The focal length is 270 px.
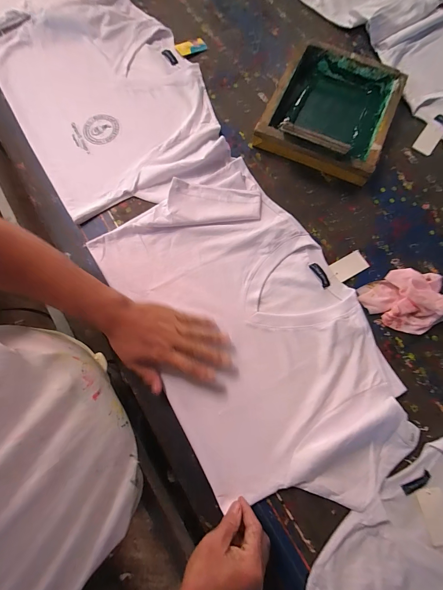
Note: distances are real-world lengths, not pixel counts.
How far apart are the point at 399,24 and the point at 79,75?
71.9 centimetres

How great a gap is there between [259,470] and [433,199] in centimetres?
60.5

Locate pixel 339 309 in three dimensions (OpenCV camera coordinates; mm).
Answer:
(204, 27, 471)

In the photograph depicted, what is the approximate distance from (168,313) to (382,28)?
0.78m

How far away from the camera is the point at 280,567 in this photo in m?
0.38

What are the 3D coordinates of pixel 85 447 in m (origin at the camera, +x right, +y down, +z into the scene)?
(-0.146, 0.165, 0.278)

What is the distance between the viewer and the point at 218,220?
511 mm

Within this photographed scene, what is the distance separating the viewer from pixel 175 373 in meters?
0.41

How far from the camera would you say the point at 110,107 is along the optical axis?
1.931 ft

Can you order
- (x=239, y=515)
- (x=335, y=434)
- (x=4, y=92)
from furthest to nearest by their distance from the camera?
(x=4, y=92) → (x=335, y=434) → (x=239, y=515)

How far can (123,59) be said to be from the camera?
63.6cm

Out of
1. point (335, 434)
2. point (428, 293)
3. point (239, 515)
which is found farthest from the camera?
point (428, 293)

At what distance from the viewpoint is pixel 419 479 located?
0.41 metres

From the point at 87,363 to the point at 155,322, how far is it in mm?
109

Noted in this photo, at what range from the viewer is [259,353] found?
0.46 metres

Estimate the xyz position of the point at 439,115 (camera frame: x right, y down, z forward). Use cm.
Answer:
(46.3, -38.0, 60.2)

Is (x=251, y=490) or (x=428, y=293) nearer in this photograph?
(x=251, y=490)

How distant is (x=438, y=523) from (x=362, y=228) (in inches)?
19.46

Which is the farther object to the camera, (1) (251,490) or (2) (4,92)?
(2) (4,92)

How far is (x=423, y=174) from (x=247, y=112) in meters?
0.39

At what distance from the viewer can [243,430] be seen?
42.5 centimetres

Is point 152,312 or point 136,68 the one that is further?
point 136,68

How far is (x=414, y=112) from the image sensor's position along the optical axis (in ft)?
1.98
